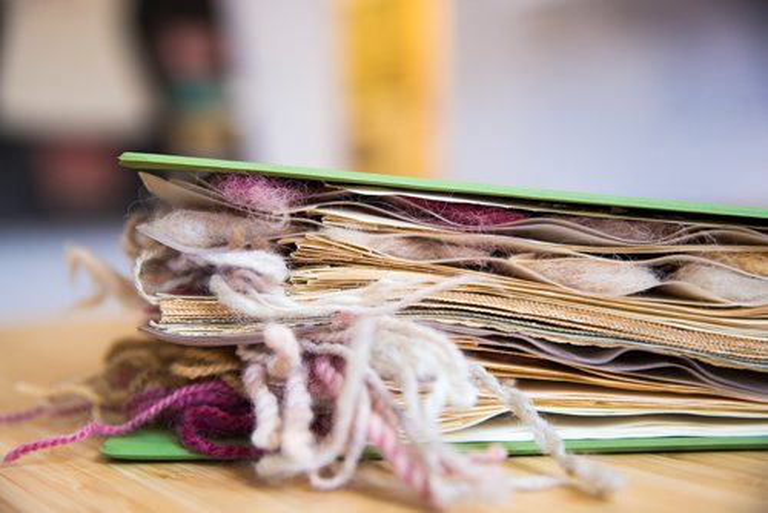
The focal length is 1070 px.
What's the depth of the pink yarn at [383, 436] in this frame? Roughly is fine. 280 millimetres
